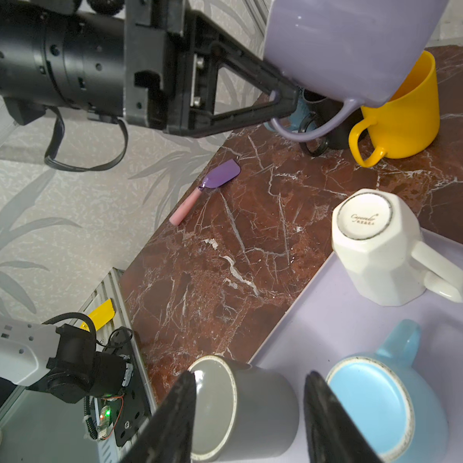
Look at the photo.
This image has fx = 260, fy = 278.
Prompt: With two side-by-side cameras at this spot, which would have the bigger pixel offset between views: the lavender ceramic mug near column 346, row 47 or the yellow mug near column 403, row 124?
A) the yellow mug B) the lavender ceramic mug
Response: B) the lavender ceramic mug

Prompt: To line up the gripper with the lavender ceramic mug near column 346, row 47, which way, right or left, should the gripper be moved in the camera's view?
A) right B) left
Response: A) right

